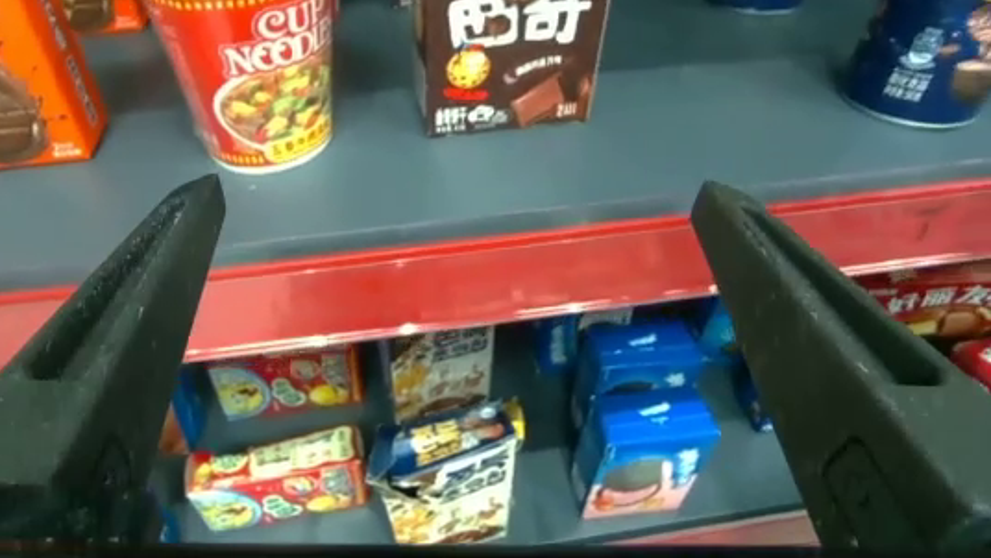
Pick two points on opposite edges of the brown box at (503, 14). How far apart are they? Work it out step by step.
Physical size ≈ 9.4 cm
Opposite edges: (415, 14), (607, 14)
Size in pixels = 607 - 415 = 192 px
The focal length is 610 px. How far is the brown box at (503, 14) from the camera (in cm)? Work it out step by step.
Depth = focal length · physical size / size in pixels = 610 · 9.4 / 192 = 29.9 cm
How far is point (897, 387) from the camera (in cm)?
7.8
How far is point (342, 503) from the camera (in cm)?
58.0
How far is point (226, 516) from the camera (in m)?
0.559
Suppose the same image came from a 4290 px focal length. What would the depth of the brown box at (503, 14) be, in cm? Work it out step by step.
Depth = focal length · physical size / size in pixels = 4290 · 9.4 / 192 = 210.0 cm
